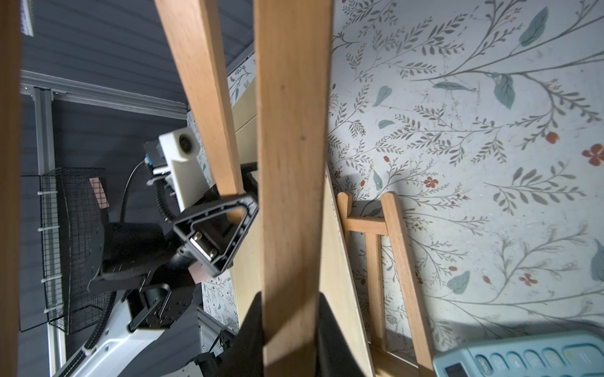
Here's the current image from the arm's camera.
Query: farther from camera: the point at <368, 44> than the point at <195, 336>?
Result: no
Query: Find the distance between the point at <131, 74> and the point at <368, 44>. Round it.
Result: approximately 63 centimetres
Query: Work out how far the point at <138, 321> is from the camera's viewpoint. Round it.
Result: approximately 26 centimetres
